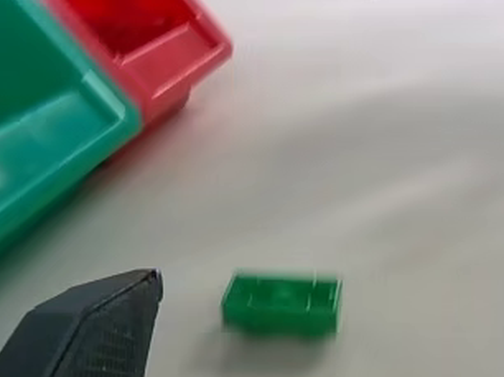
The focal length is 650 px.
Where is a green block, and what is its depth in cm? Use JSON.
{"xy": [261, 303], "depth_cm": 18.5}
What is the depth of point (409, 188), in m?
0.277
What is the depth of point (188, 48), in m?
0.340
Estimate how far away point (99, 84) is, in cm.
25.8
